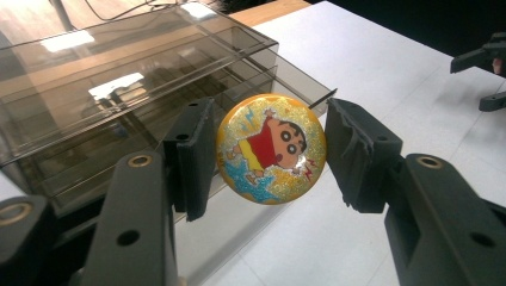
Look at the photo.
> What's the round badge at (271, 145)'s width (cm)?
3.9
> How far is the round badge at (271, 145) from me, looking through this camera (cm)?
9.2
